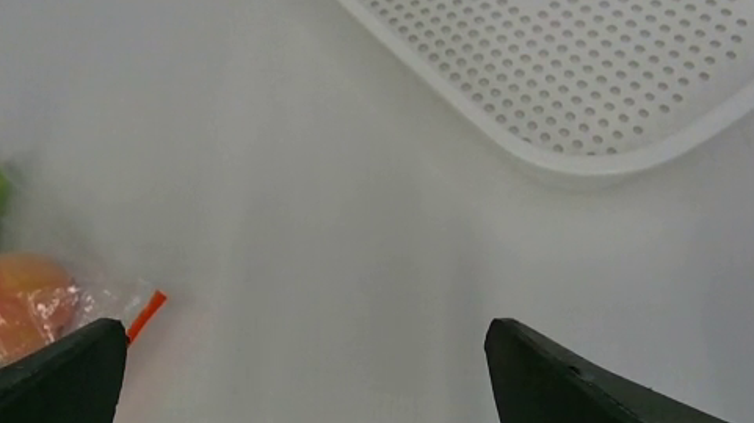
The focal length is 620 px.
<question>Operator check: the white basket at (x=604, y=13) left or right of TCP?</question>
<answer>right</answer>
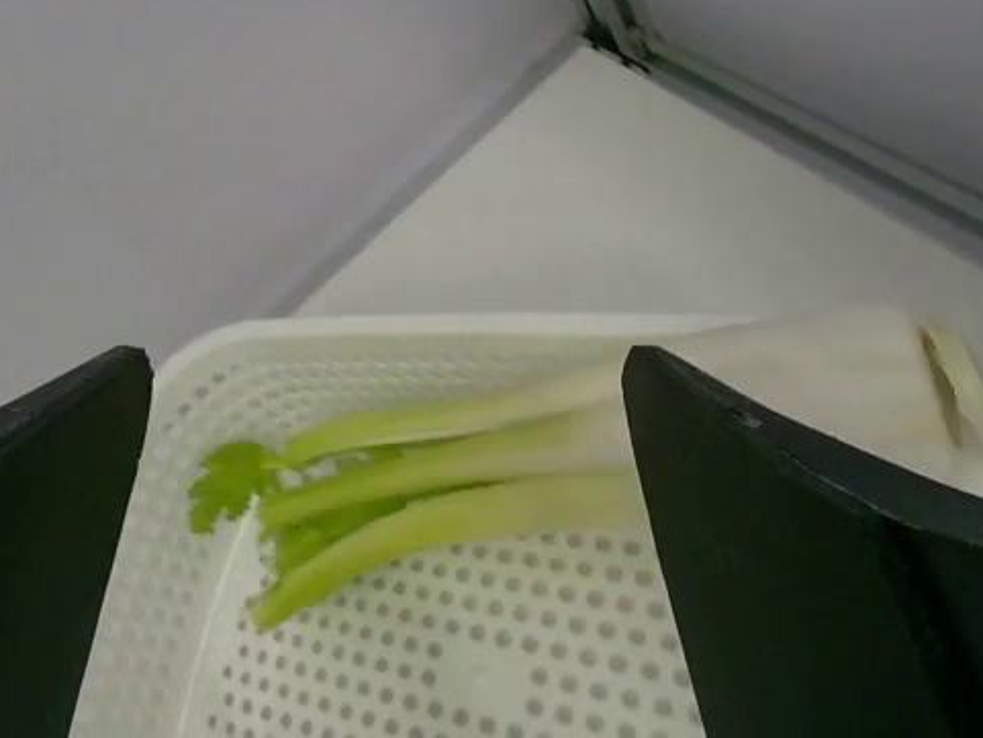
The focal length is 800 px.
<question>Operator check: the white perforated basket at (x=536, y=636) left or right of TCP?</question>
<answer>right</answer>
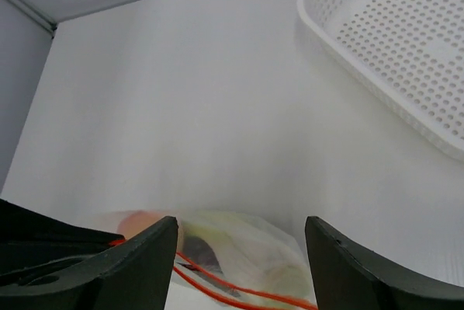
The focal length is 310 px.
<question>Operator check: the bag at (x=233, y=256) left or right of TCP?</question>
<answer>left</answer>
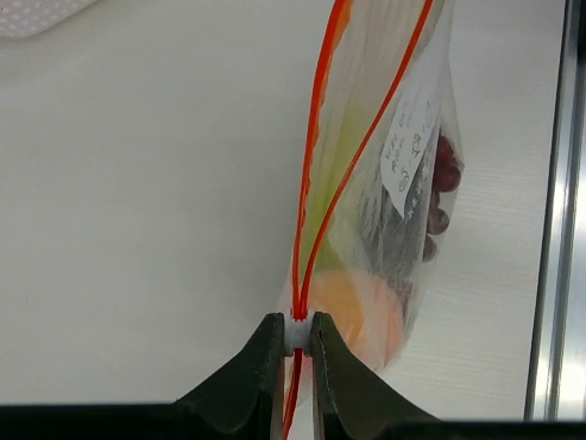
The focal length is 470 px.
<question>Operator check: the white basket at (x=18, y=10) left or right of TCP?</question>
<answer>left</answer>
